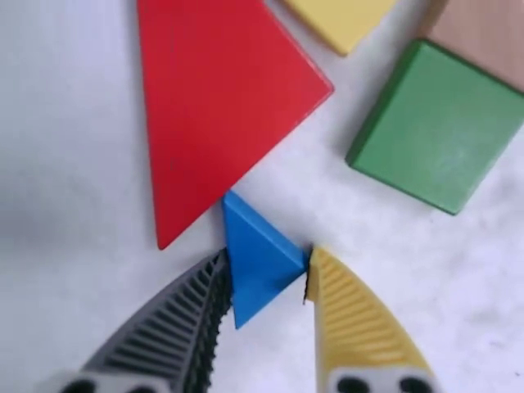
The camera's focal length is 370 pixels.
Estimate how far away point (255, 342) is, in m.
0.134
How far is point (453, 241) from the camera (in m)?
0.117
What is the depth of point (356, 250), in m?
0.119
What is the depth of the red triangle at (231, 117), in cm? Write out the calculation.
Physical size ≈ 4.4 cm
Edges: (146, 125), (313, 111)
Size in the image = √((313 − 146)² + (125 − 111)²) = 168 px
Depth = focal length × physical size ÷ size in the image = 370 × 4.4 ÷ 168 = 9.7 cm
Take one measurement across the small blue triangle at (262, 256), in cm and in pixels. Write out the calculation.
Physical size ≈ 2.6 cm
Edges: (230, 260), (308, 252)
Size in the image = √((308 − 230)² + (260 − 252)²) = 78 px
